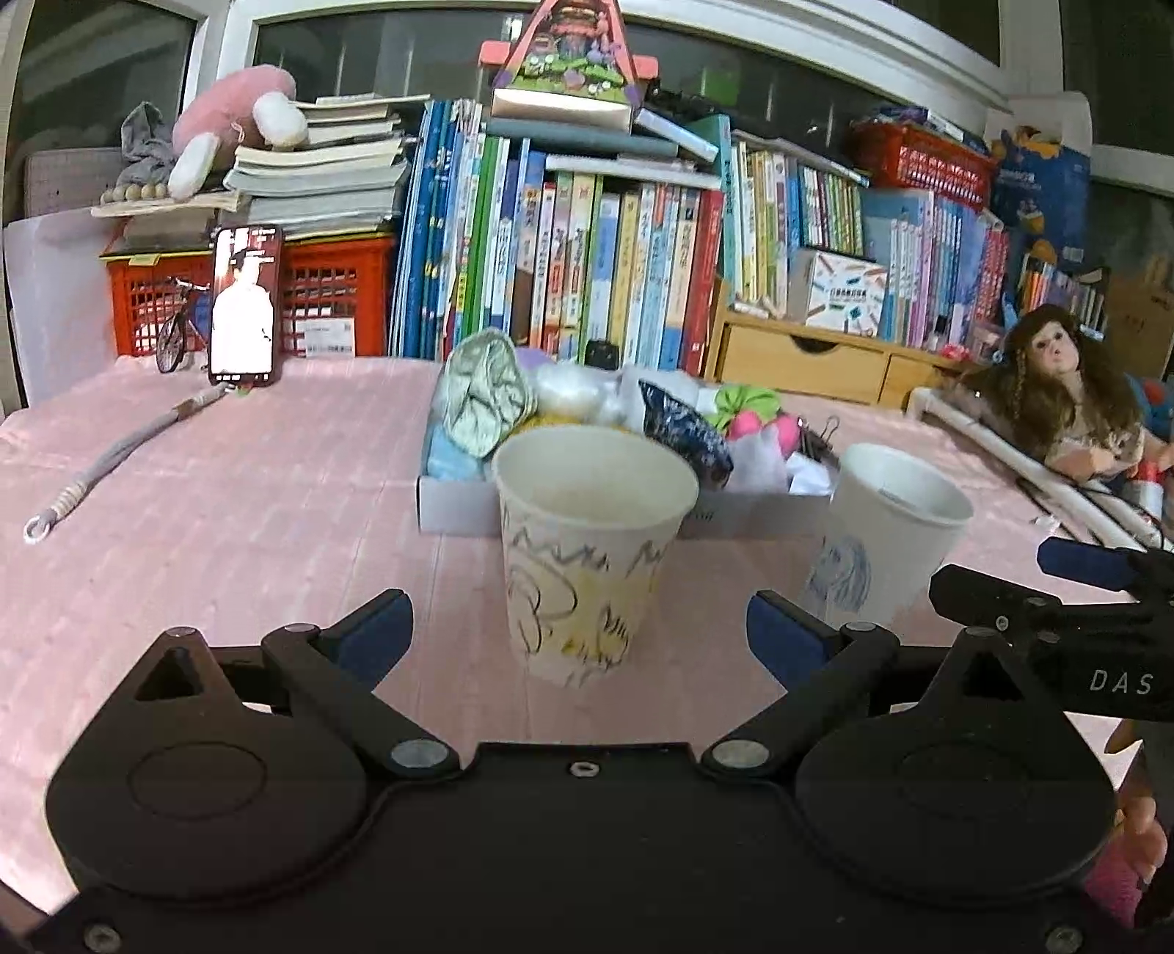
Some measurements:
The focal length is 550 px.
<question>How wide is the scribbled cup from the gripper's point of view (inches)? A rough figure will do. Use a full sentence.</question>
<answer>The scribbled cup is approximately 2 inches in width.</answer>
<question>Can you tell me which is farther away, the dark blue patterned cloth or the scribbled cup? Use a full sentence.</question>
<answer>Given the dark blue patterned cloth and the scribbled cup, the farther one from the lens is the dark blue patterned cloth.</answer>
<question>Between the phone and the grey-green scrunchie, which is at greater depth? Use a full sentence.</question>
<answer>Of the phone and the grey-green scrunchie, the one sitting further away is the phone.</answer>
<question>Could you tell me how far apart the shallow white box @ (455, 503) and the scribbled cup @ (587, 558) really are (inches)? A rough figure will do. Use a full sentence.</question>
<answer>The 3D distance between the shallow white box and the scribbled cup comes to 5 inches.</answer>
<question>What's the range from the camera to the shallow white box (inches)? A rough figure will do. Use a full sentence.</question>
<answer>The photo places the shallow white box at a depth of 11 inches.</answer>
